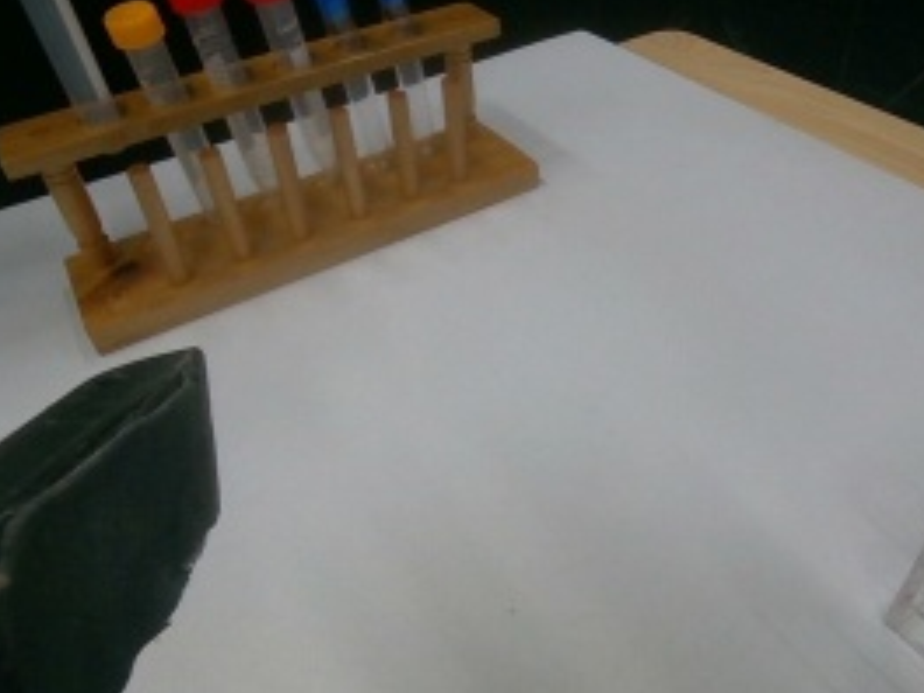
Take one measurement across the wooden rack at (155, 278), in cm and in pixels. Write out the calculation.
Physical size ≈ 20.4 cm
Edge pixels: (72, 234), (474, 113)
Size in pixels = sqrt((474 - 72)^2 + (234 - 113)^2) = 420 px
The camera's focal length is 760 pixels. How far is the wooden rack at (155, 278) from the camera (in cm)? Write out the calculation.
Depth = focal length * physical size / size in pixels = 760 * 20.4 / 420 = 36.9 cm
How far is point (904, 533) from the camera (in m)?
0.252
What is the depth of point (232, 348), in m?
0.341
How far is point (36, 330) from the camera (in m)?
0.359
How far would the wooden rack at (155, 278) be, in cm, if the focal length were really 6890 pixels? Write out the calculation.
Depth = focal length * physical size / size in pixels = 6890 * 20.4 / 420 = 334.7 cm
